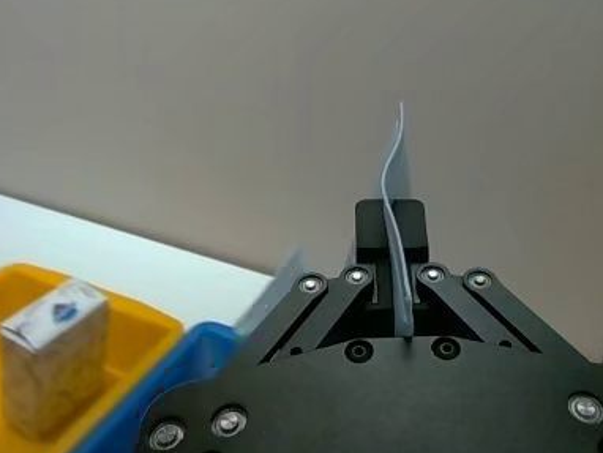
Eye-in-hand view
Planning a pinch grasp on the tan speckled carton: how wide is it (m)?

0.072 m

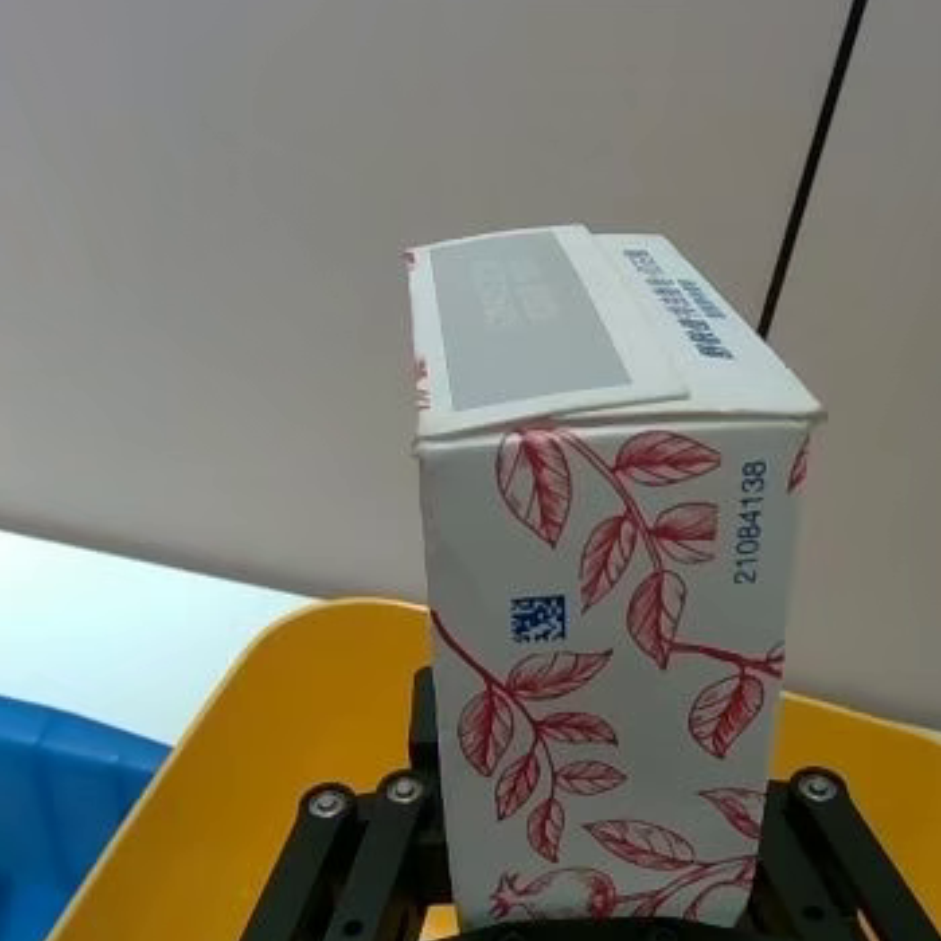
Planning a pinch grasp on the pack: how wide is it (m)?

0.035 m

